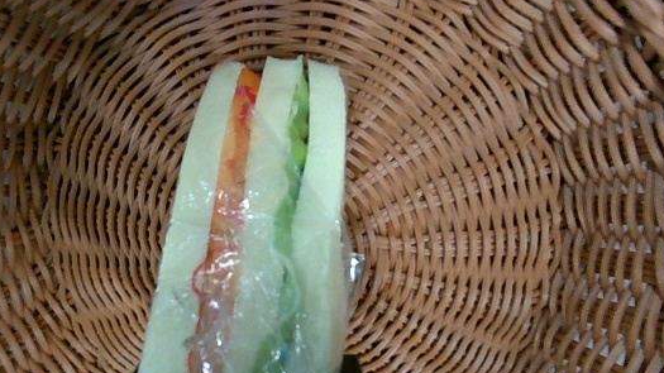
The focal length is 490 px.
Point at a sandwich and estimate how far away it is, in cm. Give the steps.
Position in the image: (251, 323)
Edges: (158, 276), (351, 301)
Size in the image = √((351 − 158)² + (301 − 276)²) = 195 px
Physical size ≈ 5.8 cm
Distance from the camera = focal length × physical size ÷ size in the image = 490 × 5.8 ÷ 195 = 14.6 cm
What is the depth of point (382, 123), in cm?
18.9
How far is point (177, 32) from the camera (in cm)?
18.9
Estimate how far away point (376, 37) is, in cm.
18.3
